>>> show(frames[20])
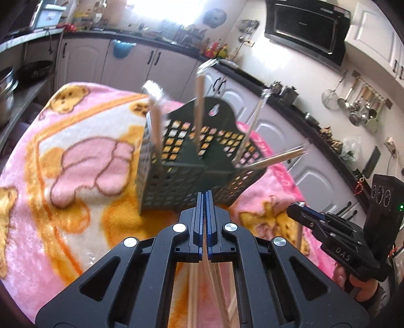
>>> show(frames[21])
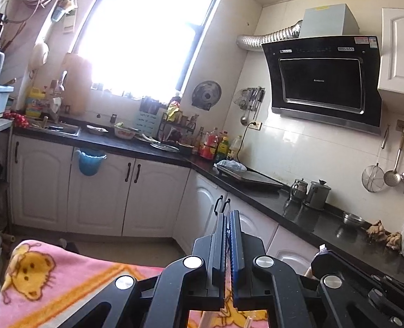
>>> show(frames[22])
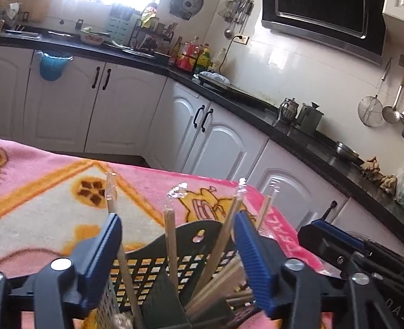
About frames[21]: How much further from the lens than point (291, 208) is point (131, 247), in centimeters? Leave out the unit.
40.5
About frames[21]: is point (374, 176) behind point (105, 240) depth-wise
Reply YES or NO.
NO.
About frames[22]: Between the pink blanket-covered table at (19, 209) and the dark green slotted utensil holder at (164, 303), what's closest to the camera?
dark green slotted utensil holder
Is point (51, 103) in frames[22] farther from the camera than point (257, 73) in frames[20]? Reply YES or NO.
NO.
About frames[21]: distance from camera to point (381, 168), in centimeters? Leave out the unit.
93.1
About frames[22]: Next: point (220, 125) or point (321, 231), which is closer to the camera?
point (321, 231)
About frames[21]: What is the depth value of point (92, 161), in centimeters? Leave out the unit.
108.8
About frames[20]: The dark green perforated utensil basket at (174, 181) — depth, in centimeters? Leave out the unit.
17.4
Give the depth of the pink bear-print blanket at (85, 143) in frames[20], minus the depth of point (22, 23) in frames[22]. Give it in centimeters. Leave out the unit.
-80.0
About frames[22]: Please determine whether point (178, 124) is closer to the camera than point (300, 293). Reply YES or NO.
NO.
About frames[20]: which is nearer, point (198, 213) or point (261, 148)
point (198, 213)
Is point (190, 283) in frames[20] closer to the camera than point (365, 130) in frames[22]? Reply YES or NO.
YES.
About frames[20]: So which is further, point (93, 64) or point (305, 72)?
point (305, 72)
